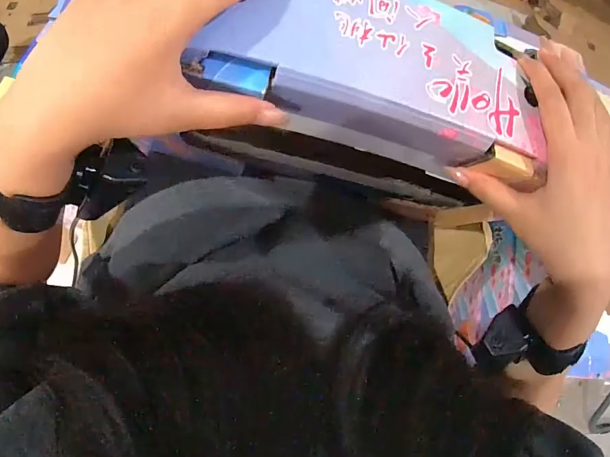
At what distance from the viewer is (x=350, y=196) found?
0.471 metres

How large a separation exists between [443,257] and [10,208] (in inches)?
19.45

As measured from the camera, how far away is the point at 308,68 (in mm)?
215

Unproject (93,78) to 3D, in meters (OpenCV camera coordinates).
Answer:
(-0.090, -0.068, 0.161)

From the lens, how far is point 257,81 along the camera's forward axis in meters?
0.219

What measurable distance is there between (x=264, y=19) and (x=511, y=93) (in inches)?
6.39

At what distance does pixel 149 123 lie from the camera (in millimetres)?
187

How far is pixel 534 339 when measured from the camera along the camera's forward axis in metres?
0.275

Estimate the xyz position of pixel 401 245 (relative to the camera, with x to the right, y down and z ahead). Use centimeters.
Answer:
(10.9, 1.8, 46.5)

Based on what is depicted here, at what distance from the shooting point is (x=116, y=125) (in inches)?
7.01

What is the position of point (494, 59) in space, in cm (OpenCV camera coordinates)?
(12.9, -11.0, 24.3)

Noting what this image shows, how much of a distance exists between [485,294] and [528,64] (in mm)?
489

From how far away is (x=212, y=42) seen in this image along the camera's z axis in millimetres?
206

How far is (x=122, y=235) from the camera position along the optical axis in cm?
44.6

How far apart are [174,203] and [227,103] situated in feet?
0.811

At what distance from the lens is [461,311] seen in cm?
74.2
